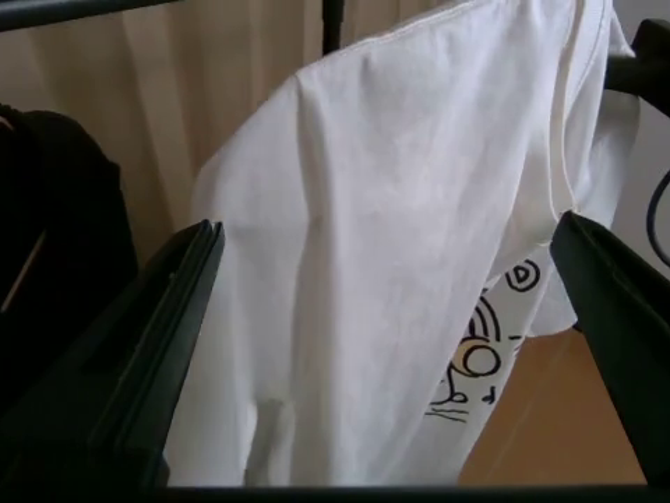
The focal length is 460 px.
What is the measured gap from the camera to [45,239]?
0.411 m

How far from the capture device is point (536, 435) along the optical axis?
4.085ft

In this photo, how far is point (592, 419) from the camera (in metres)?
1.274

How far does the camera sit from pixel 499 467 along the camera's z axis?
46.46 inches

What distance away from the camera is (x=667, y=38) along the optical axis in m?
0.318

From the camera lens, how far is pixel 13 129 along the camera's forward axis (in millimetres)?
370

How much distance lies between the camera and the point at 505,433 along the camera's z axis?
1250 millimetres

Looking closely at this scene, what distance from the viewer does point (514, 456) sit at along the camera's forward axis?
1.201 meters
